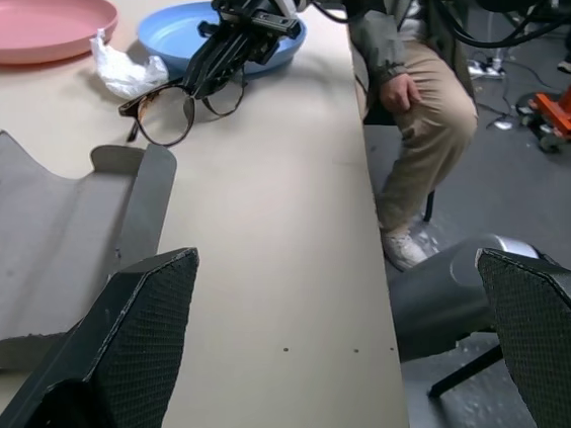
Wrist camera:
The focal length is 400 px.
How far back from the lens is the spot at <462, 72>? Answer in meters.
0.994 m

What's the range from the camera to the spot at <269, 415>? Answer in meters.
0.182 m

Can you measure the spot at <74, 117> to the spot at <38, 254>? Answer in meters.
0.165 m

How far does the spot at <251, 274> sit from the spot at <269, 415>? Answer in meters.
0.084 m

Depth difference? the spot at <449, 55> vs. the spot at <251, 274>. Answer in meters.
0.741 m

Tell which is farther away: the spot at <38, 254> or the spot at <74, 117>.
The spot at <74, 117>

